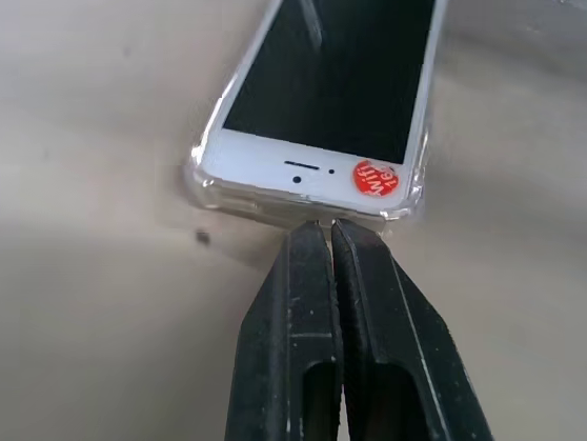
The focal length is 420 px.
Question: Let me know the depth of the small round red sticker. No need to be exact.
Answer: 0.11 meters.

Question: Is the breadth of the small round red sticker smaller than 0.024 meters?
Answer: Yes.

